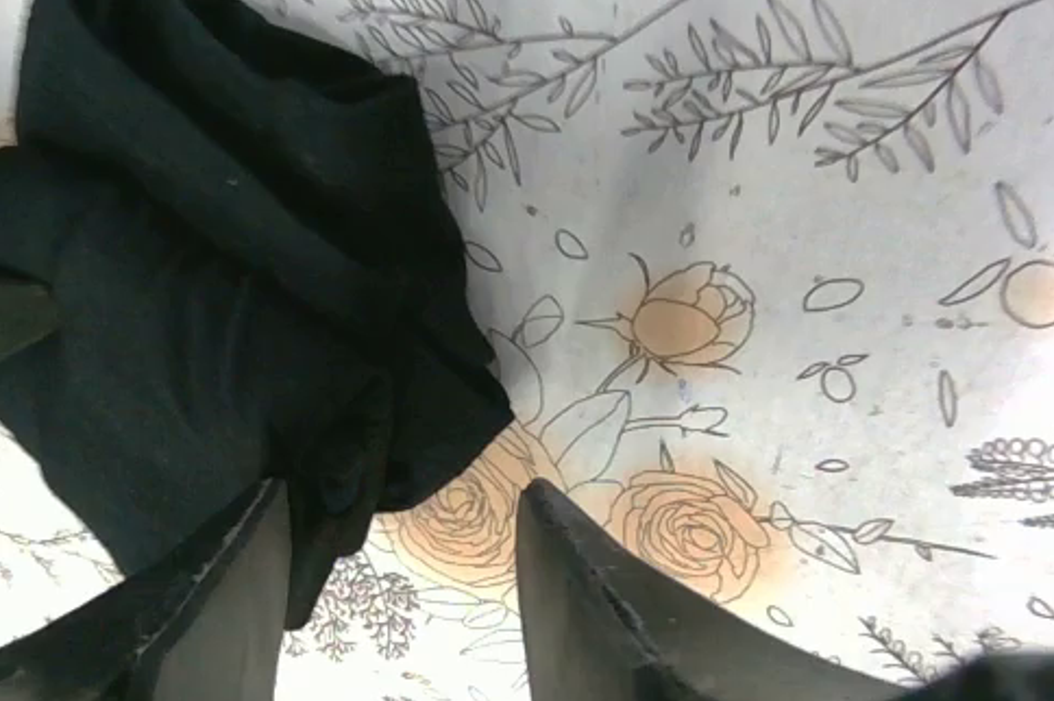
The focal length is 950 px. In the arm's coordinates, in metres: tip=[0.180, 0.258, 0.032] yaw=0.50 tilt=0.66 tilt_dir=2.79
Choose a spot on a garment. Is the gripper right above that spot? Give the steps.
Garment: at (214, 190)
Where the gripper would land: (438, 464)
Offset right in the image: about -0.035 m
Offset up in the image: about 0.046 m
Image right, in the arm's axes = (cos(yaw), sin(yaw)) = (cos(0.50), sin(0.50)) = (0.878, 0.479)
Image up, in the arm's axes = (-sin(yaw), cos(yaw)) = (-0.479, 0.878)
Move = offset right * image right + offset up * image up = -0.035 * (0.878, 0.479) + 0.046 * (-0.479, 0.878) = (-0.053, 0.024) m
Goal = tip + move = (0.180, 0.258) + (-0.053, 0.024) = (0.127, 0.282) m
Length of the move = sqrt((-0.053)^2 + 0.024^2) = 0.058 m
Lined up (within 0.02 m)? 0.058 >= 0.02, so no
